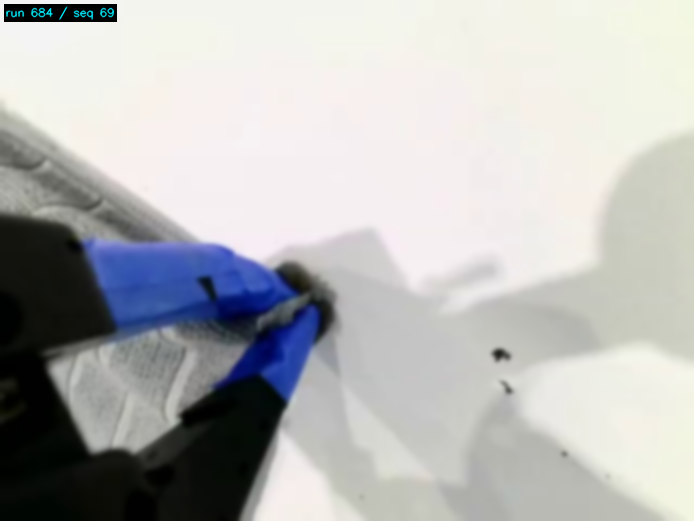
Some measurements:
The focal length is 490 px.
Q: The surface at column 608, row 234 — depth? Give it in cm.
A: 9.4
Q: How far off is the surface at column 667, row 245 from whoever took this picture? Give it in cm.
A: 9.0
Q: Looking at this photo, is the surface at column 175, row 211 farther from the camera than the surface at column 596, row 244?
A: Yes
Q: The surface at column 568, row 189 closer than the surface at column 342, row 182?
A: Yes
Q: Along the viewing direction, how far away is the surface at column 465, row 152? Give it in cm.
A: 10.1
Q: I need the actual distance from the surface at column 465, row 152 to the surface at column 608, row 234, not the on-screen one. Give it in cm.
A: 3.2
